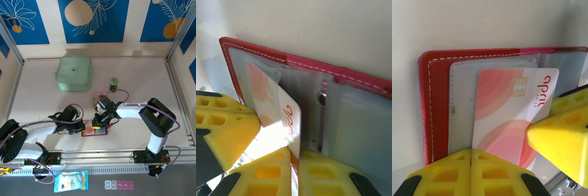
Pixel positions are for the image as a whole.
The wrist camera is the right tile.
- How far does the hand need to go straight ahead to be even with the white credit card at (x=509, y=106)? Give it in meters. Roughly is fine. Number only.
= 0.01
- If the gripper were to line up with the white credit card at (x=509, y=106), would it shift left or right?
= right
